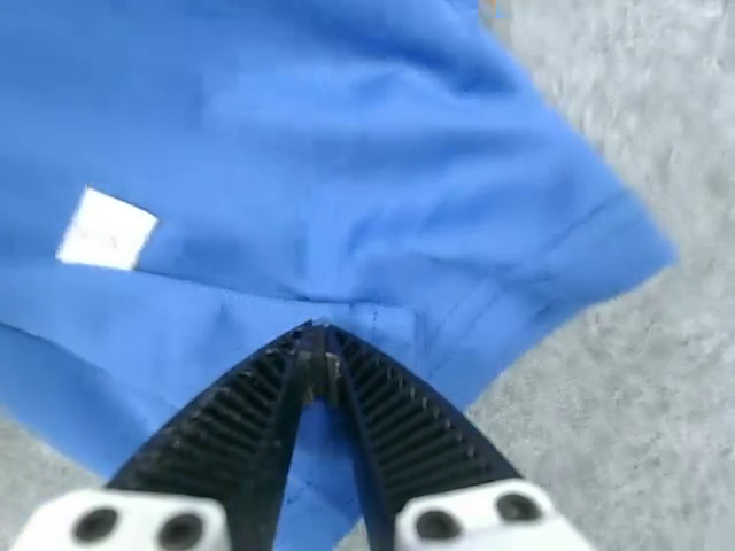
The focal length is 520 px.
### The spot at (525, 452) or the spot at (539, 98), farther from camera?
the spot at (525, 452)

### So how far away from us is the spot at (563, 480) in this picture? A rough figure will do.
18 cm

### Find the depth of the spot at (561, 103). A rough figure will do.
14 cm

### how far is the spot at (109, 75) from the spot at (561, 103) in real life
A rough figure will do.
12 cm

### the depth at the spot at (83, 411)? A rough figure will do.
15 cm

### How far would I have to move to get from the spot at (606, 148) to the spot at (83, 411) in a straight line? A rough figure will do.
17 cm

### Compute the depth of the spot at (109, 75) in camera coordinates. A rough figure will do.
14 cm

### The spot at (606, 148) is how far from the camera? A rough figure will do.
15 cm

